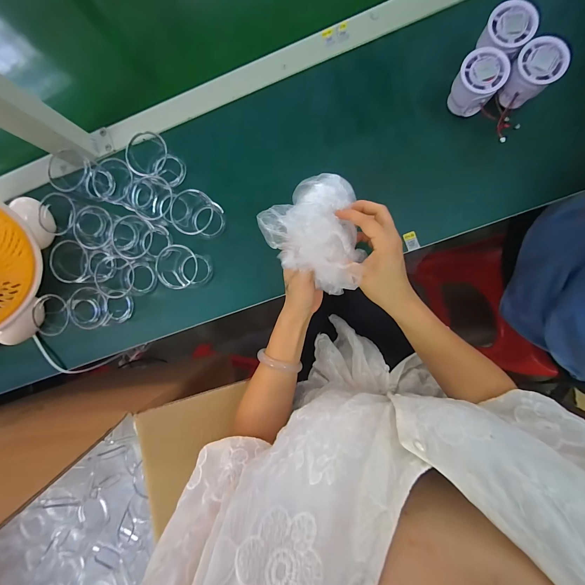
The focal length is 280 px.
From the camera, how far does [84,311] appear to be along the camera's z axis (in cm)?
46.7

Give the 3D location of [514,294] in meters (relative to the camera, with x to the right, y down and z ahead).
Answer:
(0.447, 0.005, 0.565)

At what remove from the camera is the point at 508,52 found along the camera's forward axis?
33.2 cm

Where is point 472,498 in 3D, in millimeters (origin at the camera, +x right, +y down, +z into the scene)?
(118, 135, 183)

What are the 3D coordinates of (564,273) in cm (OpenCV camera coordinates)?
(45.0, -3.2, 46.4)

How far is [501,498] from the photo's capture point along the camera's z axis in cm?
18.1

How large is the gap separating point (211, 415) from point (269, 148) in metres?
0.401

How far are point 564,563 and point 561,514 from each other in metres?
0.026

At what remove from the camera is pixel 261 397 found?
0.369m

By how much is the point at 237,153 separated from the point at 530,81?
37.8 cm

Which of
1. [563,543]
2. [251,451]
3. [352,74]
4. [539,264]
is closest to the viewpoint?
[563,543]

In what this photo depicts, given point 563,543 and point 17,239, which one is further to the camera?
point 17,239

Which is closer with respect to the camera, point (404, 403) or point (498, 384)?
point (404, 403)

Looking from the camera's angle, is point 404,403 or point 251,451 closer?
point 404,403

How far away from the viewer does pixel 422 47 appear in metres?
0.389

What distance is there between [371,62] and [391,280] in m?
0.321

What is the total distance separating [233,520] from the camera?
0.201 metres

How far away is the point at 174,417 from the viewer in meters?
0.376

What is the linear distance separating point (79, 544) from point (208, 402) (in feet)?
1.086

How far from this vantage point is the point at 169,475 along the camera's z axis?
36.0 cm

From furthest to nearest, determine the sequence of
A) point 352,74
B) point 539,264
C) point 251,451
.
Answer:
point 539,264
point 352,74
point 251,451

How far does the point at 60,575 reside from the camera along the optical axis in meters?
0.437

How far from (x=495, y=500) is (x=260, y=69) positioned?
53.6 cm
